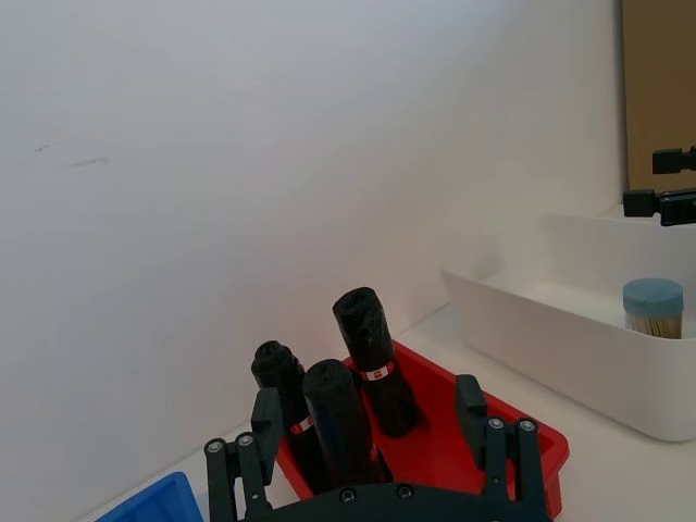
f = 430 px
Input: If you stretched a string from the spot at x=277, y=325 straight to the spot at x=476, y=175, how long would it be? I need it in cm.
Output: Approx. 36.1 centimetres.
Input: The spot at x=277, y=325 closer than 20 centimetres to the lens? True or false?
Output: False.
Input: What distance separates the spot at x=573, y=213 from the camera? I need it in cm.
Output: Approx. 75.3 centimetres.
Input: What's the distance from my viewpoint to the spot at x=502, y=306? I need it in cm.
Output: Approx. 44.0 centimetres.
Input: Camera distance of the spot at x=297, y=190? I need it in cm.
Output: Approx. 51.3 centimetres.
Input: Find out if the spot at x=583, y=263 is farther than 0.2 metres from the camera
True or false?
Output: True.
